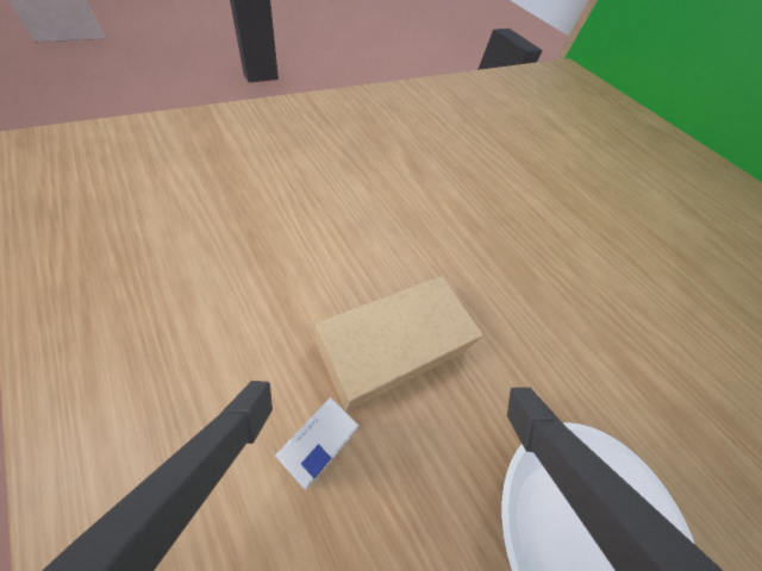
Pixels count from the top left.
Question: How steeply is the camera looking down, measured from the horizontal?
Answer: ~57 deg.

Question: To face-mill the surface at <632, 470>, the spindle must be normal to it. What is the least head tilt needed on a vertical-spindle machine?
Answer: ~55 deg.

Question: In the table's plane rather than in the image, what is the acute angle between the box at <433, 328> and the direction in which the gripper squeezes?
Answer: ~29 deg.

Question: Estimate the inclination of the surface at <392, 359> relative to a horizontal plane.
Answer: ~0 deg.

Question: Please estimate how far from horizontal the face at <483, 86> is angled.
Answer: ~0 deg.

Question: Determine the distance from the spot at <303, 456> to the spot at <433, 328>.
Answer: ~125 mm.

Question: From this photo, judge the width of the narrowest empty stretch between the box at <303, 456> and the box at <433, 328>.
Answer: ~13 mm.

